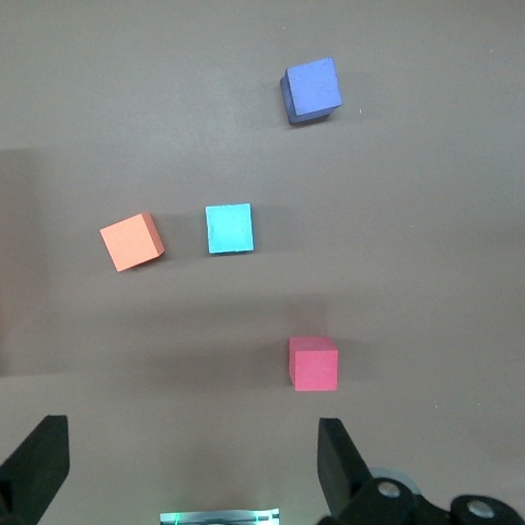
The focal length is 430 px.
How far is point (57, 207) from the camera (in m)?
0.607
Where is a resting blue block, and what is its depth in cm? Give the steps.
Position in the image: (310, 84)
Edge pixels: (304, 64), (318, 117)
Apparent size = sqrt((318 - 304)^2 + (117 - 64)^2) = 55 px
Actual size: about 6.6 cm
Distance from the camera = focal length * actual size / apparent size = 430 * 6.6 / 55 = 51.6 cm
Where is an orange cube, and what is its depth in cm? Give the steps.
Position in the image: (132, 240)
Edge pixels: (124, 219), (141, 262)
Apparent size = sqrt((141 - 124)^2 + (262 - 219)^2) = 46 px
Actual size: about 6.0 cm
Distance from the camera = focal length * actual size / apparent size = 430 * 6.0 / 46 = 56.1 cm
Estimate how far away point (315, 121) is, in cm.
58.7
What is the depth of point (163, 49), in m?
0.571
